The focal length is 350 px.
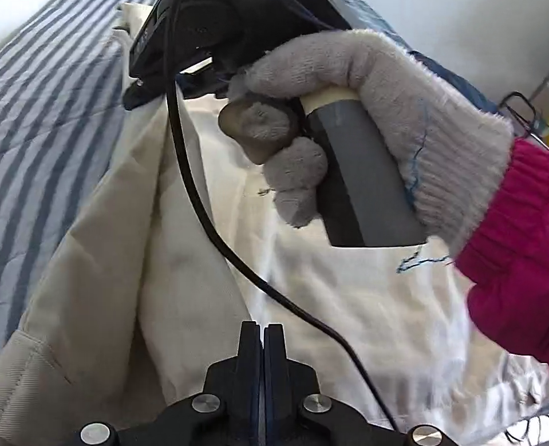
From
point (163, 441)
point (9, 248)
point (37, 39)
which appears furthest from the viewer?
point (37, 39)

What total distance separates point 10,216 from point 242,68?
0.204 meters

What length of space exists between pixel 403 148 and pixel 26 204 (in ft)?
0.841

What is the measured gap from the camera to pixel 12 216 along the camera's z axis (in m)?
0.212

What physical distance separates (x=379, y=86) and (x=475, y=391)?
287 millimetres

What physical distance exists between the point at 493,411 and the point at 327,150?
0.306 meters

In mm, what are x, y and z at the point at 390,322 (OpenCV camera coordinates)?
(98, 81, 276)

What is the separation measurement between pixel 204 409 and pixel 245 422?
0.011m

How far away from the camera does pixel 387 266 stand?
31.7 centimetres

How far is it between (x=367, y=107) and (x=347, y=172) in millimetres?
28

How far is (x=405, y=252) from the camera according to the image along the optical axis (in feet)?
1.110

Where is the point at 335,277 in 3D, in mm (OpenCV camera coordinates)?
(51, 44, 287)

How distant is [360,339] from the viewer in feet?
0.833

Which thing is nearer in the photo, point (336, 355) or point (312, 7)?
point (312, 7)

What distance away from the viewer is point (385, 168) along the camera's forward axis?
133mm

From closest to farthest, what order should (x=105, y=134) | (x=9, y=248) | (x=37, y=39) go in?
(x=9, y=248) < (x=105, y=134) < (x=37, y=39)

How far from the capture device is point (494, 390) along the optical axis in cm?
26.9

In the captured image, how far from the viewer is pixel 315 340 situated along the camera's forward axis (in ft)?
0.792

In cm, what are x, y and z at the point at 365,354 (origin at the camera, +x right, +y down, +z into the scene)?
(6.9, 9.8, 24.6)

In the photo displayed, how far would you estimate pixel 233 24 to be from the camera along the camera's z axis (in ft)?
0.416

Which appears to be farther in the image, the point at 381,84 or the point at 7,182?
the point at 7,182

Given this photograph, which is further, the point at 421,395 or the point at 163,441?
the point at 421,395

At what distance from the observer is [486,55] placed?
185.1 centimetres
